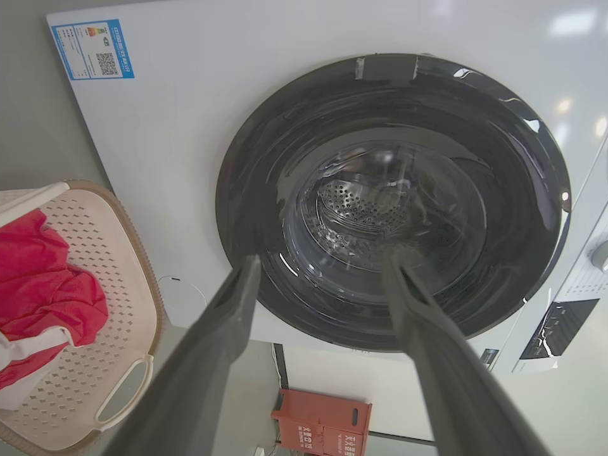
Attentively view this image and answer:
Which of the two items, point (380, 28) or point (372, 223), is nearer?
point (380, 28)

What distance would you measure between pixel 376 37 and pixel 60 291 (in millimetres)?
468

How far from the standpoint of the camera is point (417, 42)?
0.958 feet

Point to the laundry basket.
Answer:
(130,297)

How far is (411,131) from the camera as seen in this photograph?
349 mm

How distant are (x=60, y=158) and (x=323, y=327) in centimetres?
48.2

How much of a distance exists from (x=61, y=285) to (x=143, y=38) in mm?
318

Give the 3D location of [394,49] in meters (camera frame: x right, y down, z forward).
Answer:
(0.090, -0.181, 0.300)

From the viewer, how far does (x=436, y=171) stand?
0.39 meters

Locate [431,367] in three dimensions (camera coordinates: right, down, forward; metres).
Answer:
(0.028, 0.031, 0.068)

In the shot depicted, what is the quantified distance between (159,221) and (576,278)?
643 mm

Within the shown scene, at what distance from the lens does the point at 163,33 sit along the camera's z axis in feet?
1.16

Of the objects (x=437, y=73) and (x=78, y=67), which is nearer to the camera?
(x=437, y=73)

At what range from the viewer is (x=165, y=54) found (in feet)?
1.20

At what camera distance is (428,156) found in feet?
1.24

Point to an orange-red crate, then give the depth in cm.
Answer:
[321, 420], 135.7 cm

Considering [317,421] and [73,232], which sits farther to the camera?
[317,421]

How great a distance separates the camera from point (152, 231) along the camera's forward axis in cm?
53.9

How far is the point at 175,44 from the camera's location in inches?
14.01
